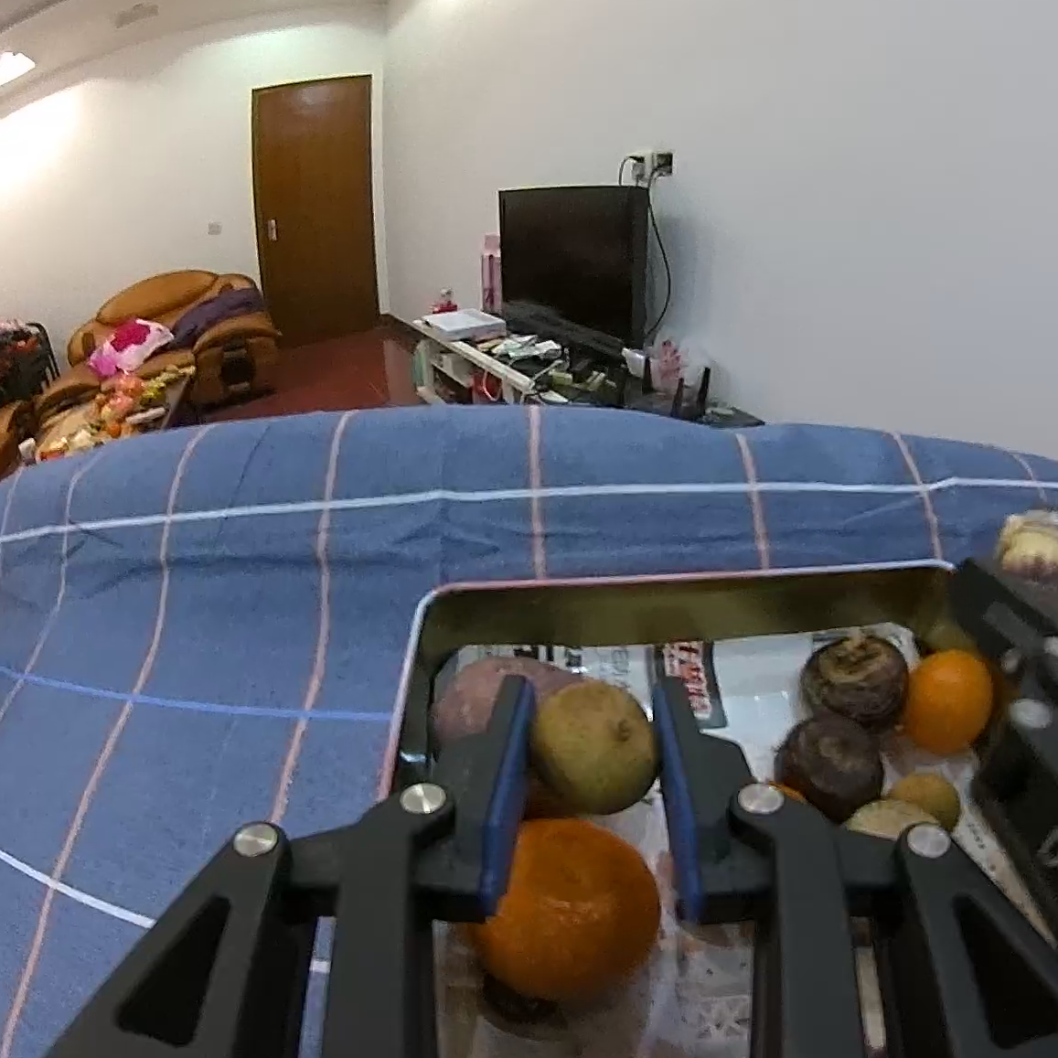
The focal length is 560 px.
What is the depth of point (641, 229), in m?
1.247
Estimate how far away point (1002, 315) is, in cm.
73.0
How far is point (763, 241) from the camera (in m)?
1.120
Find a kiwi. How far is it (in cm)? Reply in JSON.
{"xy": [595, 751], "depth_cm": 9.8}
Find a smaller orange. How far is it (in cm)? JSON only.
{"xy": [951, 689], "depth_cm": 15.9}
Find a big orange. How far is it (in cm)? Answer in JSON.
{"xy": [574, 928], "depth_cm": 9.9}
